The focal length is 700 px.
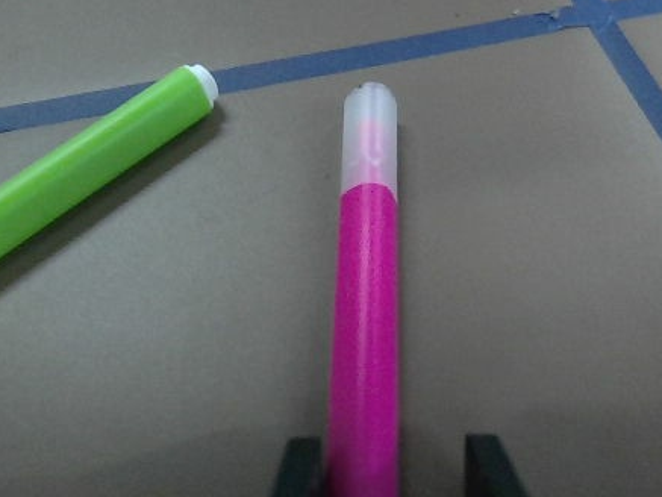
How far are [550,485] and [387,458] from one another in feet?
0.135

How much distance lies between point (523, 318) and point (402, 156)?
5.9 cm

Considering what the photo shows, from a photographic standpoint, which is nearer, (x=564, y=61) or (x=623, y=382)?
(x=623, y=382)

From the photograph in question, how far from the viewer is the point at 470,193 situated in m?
0.199

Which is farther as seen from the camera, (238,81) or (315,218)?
(238,81)

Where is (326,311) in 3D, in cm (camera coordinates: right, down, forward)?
(-0.1, 1.6, 18.1)

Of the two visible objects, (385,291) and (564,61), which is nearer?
(385,291)

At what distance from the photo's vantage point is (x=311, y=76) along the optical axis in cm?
22.2

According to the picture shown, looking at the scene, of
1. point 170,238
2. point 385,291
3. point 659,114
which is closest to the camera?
point 385,291

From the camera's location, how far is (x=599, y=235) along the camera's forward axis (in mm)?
192

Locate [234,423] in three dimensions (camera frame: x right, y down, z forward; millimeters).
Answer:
(-23, 41, 167)

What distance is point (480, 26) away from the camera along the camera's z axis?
0.762 feet

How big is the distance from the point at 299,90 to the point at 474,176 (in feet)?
0.201

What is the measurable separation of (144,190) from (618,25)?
0.535 feet

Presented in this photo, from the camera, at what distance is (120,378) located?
0.172 metres

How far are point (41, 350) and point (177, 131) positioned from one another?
0.232 ft

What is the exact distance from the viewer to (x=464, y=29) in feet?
0.760

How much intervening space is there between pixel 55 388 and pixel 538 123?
0.502 ft

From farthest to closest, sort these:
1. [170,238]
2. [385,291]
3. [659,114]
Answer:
1. [659,114]
2. [170,238]
3. [385,291]

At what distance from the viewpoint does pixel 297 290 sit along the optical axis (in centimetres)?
18.4

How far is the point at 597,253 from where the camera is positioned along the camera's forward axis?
0.189 meters

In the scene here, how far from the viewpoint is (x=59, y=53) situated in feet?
0.745

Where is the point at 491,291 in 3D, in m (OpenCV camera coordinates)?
(0.042, 0.011, 0.183)
